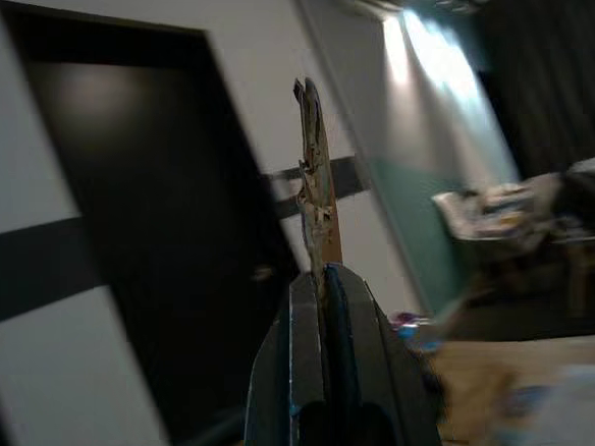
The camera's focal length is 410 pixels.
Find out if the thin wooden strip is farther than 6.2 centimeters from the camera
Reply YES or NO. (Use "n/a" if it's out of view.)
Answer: YES
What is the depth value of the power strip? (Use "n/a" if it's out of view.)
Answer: n/a
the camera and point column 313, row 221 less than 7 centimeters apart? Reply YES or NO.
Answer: NO
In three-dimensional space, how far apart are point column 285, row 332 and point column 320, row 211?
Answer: About 4.1 centimeters
